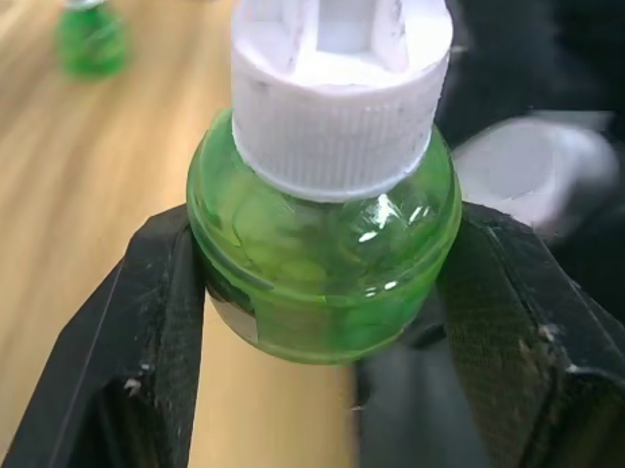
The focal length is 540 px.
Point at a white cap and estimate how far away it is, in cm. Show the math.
Pixel: (342, 23)
Edge pixels: (232, 25), (451, 25)
Apparent span = 451 - 232 = 219 px
Real span ~ 2.4 cm
Distance = focal length * real span / apparent span = 540 * 2.4 / 219 = 5.9 cm
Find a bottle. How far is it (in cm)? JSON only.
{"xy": [323, 192], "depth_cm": 6.4}
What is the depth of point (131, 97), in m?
0.33
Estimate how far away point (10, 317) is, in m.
0.22
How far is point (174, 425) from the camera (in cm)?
6.4
